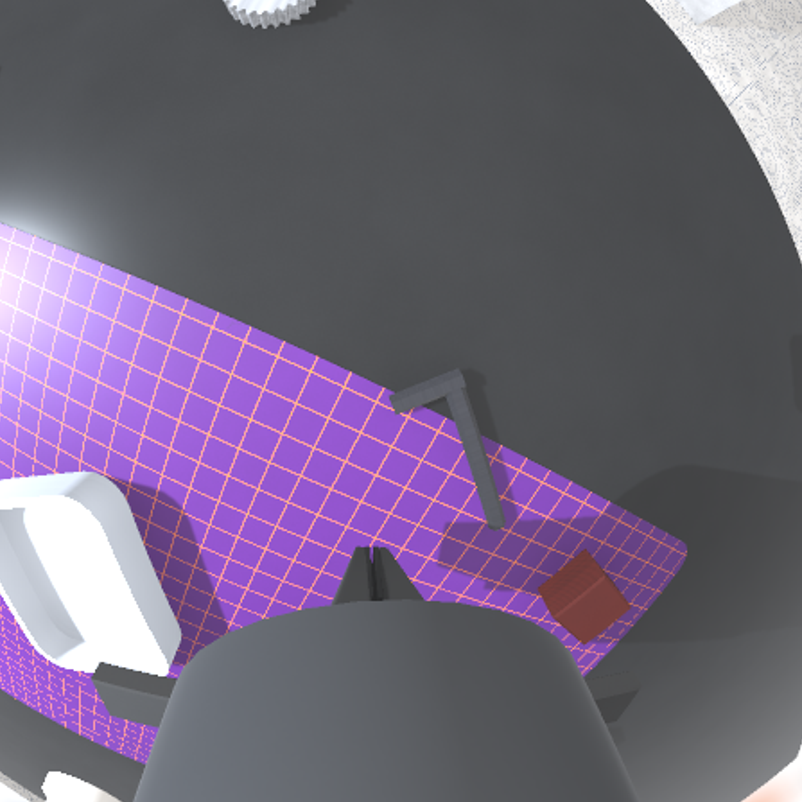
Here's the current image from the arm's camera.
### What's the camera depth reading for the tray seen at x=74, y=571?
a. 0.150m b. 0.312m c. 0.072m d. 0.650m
a

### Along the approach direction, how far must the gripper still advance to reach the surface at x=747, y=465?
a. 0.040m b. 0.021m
b

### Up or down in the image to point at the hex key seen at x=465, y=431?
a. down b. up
b

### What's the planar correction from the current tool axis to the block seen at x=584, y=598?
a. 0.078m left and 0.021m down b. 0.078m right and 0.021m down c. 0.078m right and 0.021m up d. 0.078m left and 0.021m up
b

